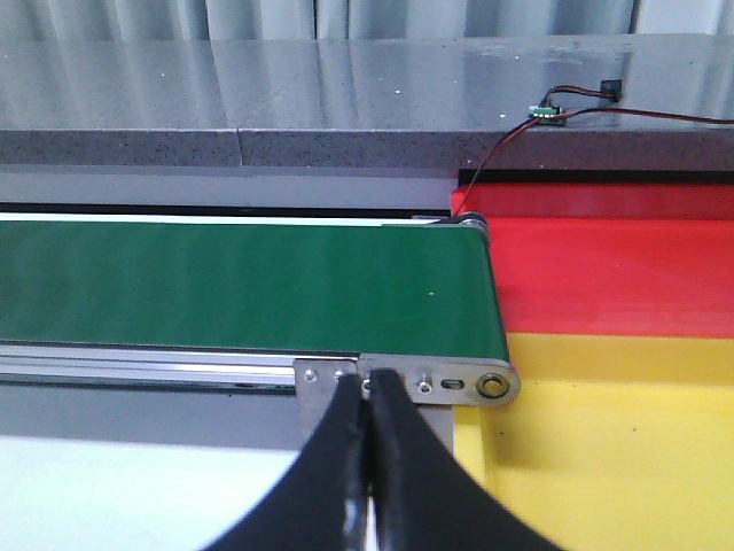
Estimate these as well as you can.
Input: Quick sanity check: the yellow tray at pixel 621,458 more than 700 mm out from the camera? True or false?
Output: false
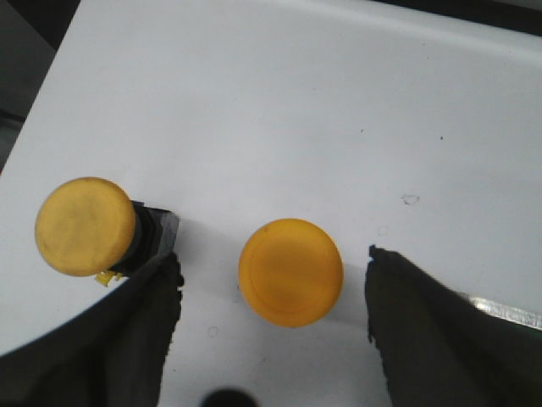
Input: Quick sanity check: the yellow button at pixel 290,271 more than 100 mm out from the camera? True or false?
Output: true
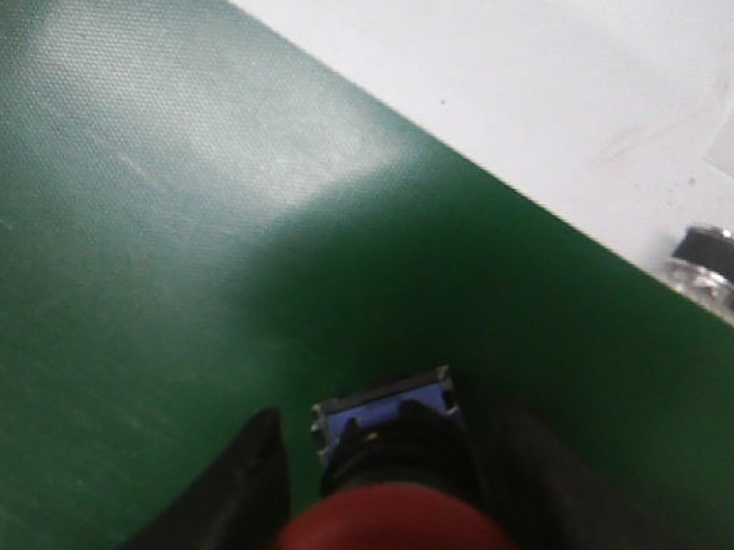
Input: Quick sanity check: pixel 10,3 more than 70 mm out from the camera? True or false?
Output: true
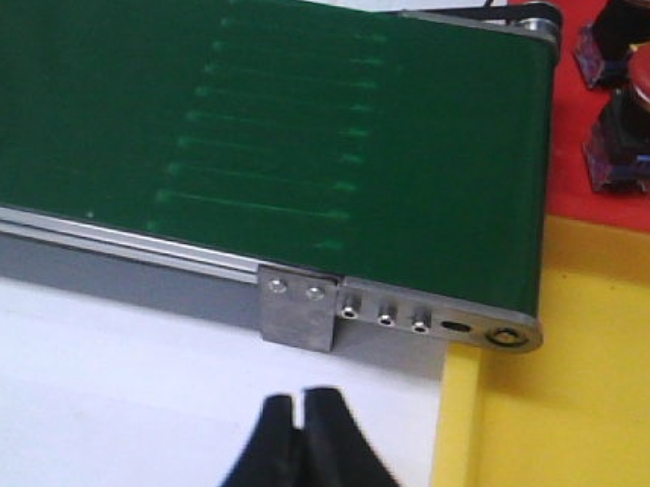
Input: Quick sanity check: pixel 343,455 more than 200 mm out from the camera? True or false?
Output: false
